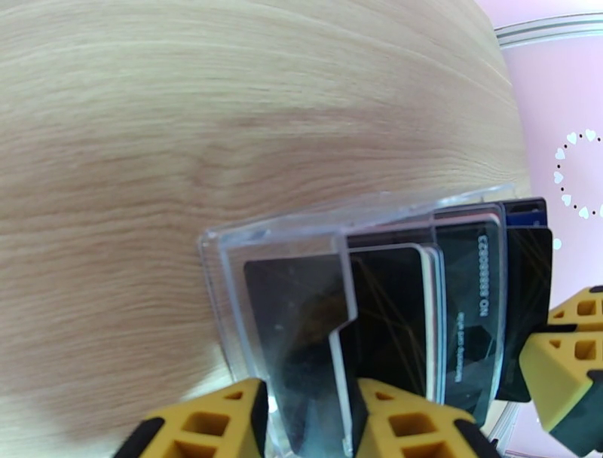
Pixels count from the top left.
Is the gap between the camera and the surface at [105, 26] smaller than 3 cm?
no

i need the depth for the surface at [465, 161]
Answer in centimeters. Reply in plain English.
It's roughly 22 cm from the lens.

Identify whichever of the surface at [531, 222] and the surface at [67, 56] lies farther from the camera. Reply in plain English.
The surface at [531, 222], by depth.

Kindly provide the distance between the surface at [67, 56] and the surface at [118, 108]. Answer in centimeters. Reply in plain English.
It's about 3 cm.

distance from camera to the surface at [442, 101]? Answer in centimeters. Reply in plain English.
Roughly 20 cm from the viewpoint.

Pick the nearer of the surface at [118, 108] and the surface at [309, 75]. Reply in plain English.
Pretty sure it's the surface at [118, 108].

